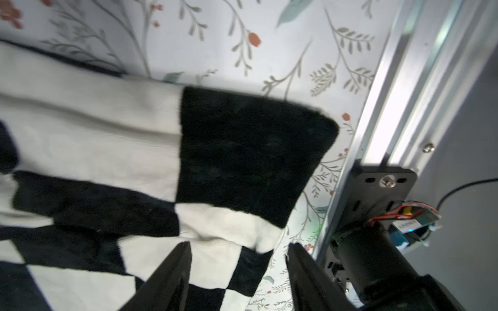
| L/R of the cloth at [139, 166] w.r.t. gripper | Left |
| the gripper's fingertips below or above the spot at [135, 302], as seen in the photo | Above |
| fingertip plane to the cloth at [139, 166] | 0.10 m |
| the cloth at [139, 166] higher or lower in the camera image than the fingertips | Higher |
